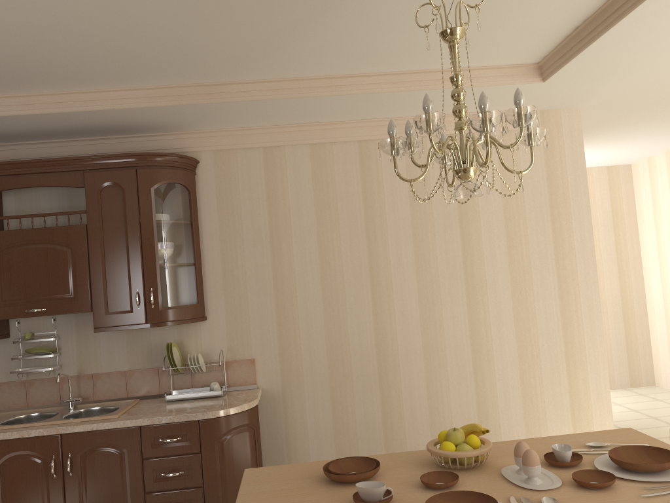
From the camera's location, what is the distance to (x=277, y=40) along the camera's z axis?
8.84 ft

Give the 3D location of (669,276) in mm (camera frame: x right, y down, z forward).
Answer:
(3503, 264, 6073)

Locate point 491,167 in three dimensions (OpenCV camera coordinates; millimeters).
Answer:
(1041, -557, 3871)

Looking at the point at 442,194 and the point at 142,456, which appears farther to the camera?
the point at 442,194

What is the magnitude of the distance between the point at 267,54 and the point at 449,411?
2452 millimetres

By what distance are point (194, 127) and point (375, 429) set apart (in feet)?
7.33

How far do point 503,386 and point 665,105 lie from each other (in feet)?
7.49

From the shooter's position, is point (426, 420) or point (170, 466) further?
point (426, 420)

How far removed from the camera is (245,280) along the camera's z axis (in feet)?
12.2

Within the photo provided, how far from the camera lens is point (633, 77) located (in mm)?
3377

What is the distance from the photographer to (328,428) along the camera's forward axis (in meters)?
3.71

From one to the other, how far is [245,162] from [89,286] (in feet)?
3.99

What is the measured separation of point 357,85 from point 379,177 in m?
0.74

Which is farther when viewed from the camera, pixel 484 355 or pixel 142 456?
pixel 484 355

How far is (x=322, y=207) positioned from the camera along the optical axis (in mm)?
3779

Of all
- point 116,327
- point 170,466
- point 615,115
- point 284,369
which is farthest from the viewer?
point 615,115

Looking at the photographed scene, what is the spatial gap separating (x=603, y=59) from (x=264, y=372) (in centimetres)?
265

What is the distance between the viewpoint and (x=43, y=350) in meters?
3.48

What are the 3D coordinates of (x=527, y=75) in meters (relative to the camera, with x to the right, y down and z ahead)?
(1.10, -1.00, 3.31)

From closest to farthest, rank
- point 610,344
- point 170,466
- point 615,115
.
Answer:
point 170,466
point 615,115
point 610,344

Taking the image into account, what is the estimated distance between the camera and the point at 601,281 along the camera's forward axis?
6488mm

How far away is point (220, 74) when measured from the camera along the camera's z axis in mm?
3049

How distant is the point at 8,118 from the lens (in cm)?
315
